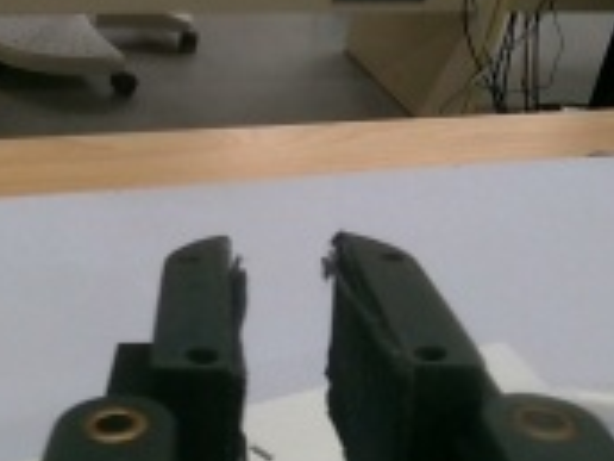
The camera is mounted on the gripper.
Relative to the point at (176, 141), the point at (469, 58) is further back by 1.3 m.
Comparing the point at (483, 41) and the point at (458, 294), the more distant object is the point at (483, 41).
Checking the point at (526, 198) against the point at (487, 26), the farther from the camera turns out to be the point at (487, 26).
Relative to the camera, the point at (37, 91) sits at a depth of 1.8 m.
